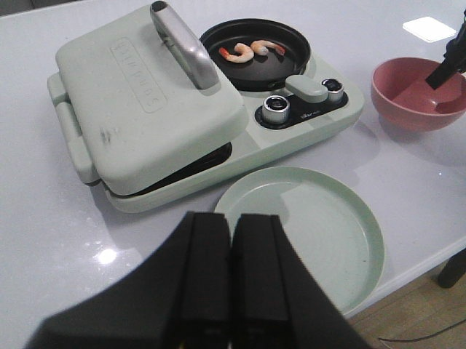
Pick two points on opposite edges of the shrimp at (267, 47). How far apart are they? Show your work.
True span ≈ 5.0 cm
Edge pixels: (251, 47), (283, 47)
Span in the image = 283 - 251 = 32 px
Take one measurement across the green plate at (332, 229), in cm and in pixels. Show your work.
True span ≈ 17.8 cm
Edge pixels: (245, 176), (379, 275)
Span in the image = √((379 - 245)² + (275 - 176)²) = 167 px
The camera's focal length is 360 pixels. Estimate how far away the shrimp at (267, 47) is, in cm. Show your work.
Distance from the camera = focal length × true span / span in the image = 360 × 5.0 / 32 = 56.2 cm
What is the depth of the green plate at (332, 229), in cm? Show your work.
Distance from the camera = focal length × true span / span in the image = 360 × 17.8 / 167 = 38.4 cm
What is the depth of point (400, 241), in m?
0.403
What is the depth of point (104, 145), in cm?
35.8
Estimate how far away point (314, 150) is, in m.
0.493
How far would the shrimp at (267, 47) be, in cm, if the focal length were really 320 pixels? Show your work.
Distance from the camera = focal length × true span / span in the image = 320 × 5.0 / 32 = 50.0 cm
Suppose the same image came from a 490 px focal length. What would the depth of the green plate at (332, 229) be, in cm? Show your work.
Distance from the camera = focal length × true span / span in the image = 490 × 17.8 / 167 = 52.2 cm
